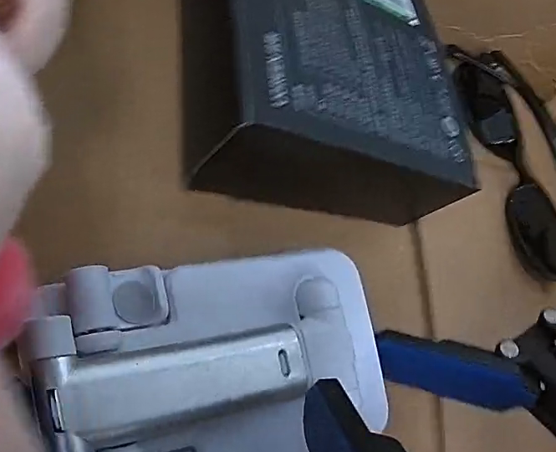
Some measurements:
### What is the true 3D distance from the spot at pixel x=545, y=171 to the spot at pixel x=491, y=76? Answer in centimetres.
7.4

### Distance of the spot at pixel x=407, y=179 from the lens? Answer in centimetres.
17.2

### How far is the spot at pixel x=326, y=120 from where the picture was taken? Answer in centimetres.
14.9

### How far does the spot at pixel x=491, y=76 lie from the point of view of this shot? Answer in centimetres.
27.0

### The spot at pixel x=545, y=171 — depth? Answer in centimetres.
29.9

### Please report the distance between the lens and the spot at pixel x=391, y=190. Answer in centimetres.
17.9

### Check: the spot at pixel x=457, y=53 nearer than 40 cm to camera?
yes

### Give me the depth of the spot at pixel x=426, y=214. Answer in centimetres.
22.3

